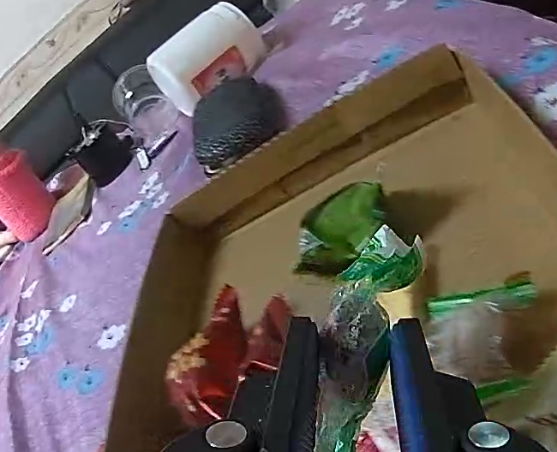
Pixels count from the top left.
> From the camera's point of view, is the green-wrapped snack @ 356,333 or point 163,147 farther away?
point 163,147
> From the camera's point of view, is point 478,123 or point 139,254 farther away?
point 139,254
> From the camera's point of view, is point 370,372 or point 326,49 farther away?
point 326,49
> From the camera's point of view, is point 396,97 or point 320,217 farther away?
point 396,97
> Could you work out the distance between the green-wrapped snack @ 356,333 and point 320,217, in mm?
111 millimeters
